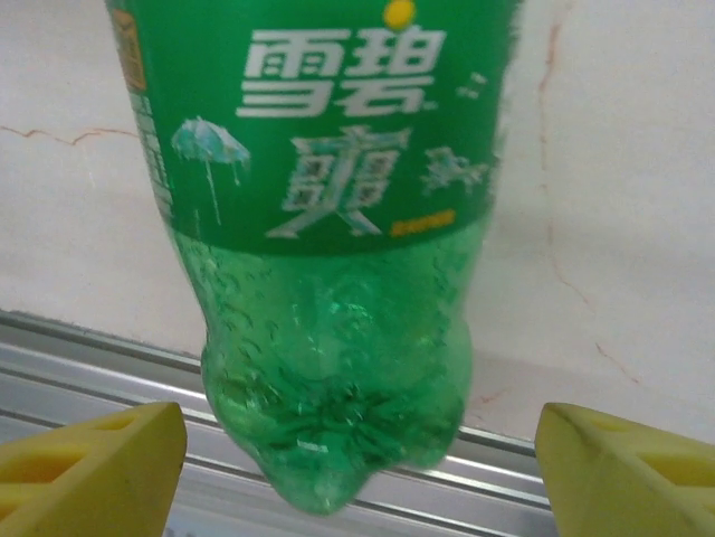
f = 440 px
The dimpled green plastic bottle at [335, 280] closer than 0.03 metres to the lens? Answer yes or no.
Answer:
no
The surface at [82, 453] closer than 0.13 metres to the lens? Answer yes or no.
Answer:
yes
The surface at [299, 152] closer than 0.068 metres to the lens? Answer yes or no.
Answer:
yes
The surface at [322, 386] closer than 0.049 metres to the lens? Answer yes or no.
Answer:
no
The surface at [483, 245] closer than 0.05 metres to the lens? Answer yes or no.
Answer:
no
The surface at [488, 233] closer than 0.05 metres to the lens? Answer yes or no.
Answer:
no
